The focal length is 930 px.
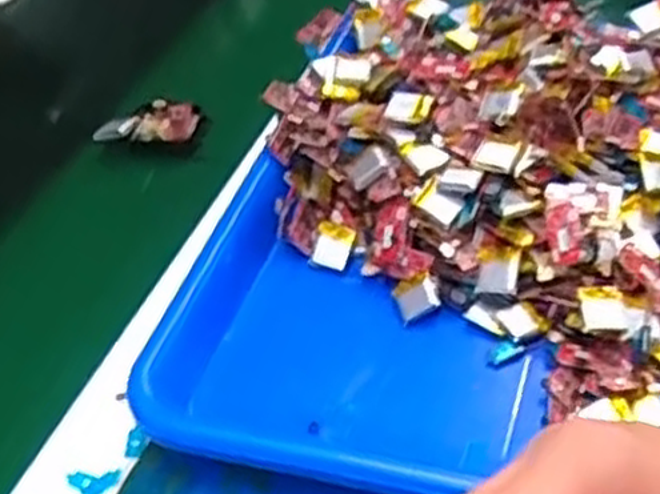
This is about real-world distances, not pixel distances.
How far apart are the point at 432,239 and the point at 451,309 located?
0.116 ft

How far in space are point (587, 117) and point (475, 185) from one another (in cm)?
6.4

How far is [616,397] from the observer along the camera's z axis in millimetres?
366

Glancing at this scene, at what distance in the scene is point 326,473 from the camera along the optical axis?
34.7 centimetres

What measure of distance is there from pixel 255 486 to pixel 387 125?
18.6cm

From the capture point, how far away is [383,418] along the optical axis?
38.4cm

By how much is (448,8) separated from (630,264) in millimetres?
216

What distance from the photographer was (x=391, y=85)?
1.591 feet

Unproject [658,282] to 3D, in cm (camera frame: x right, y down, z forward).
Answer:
(14.5, 1.5, 39.4)

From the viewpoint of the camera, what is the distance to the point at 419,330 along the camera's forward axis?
0.420 m

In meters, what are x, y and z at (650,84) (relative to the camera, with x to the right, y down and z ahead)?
(0.158, -0.080, 0.450)

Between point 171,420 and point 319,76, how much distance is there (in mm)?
220

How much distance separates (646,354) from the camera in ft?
1.230

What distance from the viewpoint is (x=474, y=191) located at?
0.422 m

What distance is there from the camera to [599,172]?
423 mm

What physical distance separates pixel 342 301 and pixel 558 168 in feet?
0.387

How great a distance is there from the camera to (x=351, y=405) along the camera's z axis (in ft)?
1.295

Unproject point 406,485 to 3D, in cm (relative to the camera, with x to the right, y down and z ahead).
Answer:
(2.9, 8.9, 33.9)
